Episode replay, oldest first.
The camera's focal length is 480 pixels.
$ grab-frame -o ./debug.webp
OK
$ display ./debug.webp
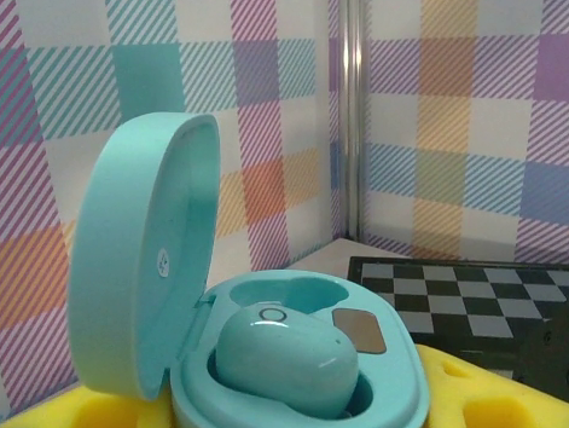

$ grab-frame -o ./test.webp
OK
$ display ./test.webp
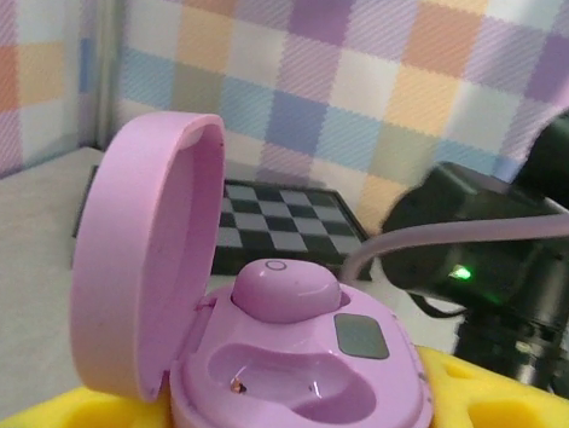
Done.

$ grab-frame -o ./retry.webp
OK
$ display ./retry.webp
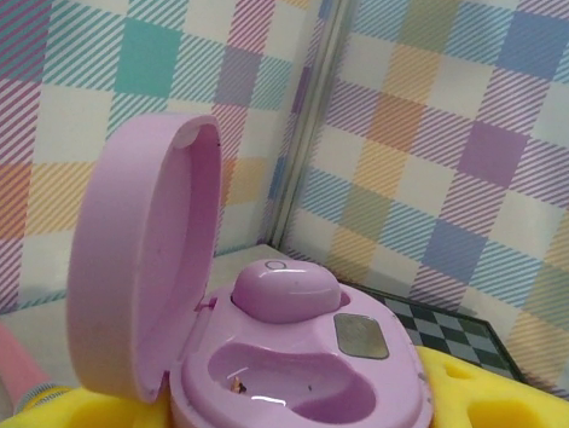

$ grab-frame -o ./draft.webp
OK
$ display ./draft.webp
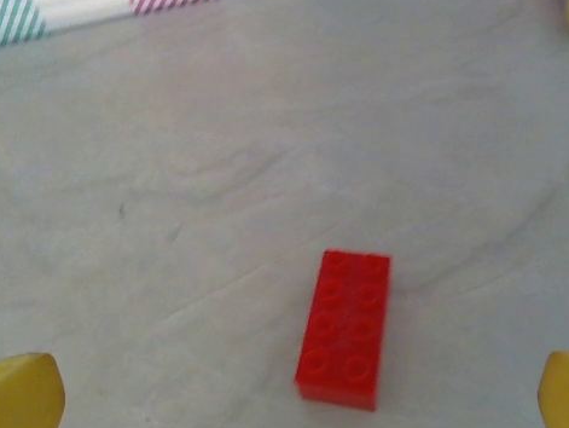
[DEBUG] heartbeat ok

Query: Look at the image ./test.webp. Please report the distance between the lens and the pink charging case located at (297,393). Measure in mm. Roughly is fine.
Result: Approximately 69 mm.
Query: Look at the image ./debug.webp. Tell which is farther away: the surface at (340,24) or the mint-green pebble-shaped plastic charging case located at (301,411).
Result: The surface at (340,24).
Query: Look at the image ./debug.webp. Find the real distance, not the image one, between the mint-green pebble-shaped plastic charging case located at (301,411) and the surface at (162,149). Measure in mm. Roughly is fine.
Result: Approximately 38 mm.
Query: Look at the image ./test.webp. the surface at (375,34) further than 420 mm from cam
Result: Yes.
